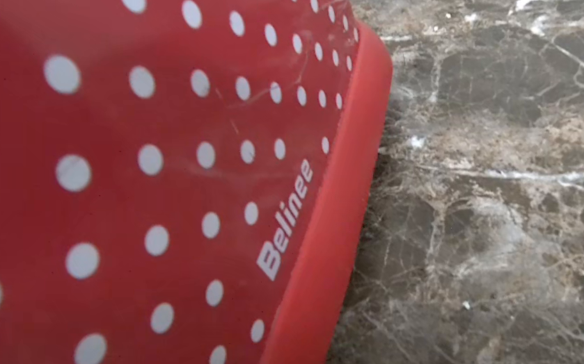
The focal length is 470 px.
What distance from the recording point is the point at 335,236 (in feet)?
0.589

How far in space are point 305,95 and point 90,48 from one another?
0.083 m

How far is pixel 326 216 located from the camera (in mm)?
178

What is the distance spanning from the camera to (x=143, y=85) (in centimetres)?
11.4

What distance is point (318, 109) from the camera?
0.182 metres

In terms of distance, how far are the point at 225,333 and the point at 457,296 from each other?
94 mm

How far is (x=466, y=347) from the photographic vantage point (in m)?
0.166

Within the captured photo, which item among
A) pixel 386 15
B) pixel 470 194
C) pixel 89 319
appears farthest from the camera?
pixel 386 15

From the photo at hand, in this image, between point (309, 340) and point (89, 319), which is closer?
point (89, 319)

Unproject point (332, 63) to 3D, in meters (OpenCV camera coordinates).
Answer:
(0.018, -0.046, 0.196)

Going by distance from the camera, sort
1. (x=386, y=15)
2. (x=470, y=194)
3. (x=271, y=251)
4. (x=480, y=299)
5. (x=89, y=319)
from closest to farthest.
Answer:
(x=89, y=319) < (x=271, y=251) < (x=480, y=299) < (x=470, y=194) < (x=386, y=15)

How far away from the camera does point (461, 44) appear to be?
0.270 m

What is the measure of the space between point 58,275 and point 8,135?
0.025 metres

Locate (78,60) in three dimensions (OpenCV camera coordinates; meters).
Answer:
(-0.038, -0.022, 0.103)

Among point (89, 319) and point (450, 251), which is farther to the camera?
point (450, 251)

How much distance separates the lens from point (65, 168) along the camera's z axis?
0.101m

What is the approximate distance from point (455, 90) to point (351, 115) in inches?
3.18

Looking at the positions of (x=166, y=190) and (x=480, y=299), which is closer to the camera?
(x=166, y=190)

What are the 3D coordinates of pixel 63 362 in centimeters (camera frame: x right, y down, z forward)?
(-4.0, 3.1, 10.1)

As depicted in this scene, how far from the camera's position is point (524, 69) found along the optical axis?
0.790 ft

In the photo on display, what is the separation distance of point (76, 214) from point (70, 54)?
2.8 centimetres

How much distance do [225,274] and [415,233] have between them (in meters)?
0.097

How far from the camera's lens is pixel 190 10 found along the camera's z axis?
0.416ft
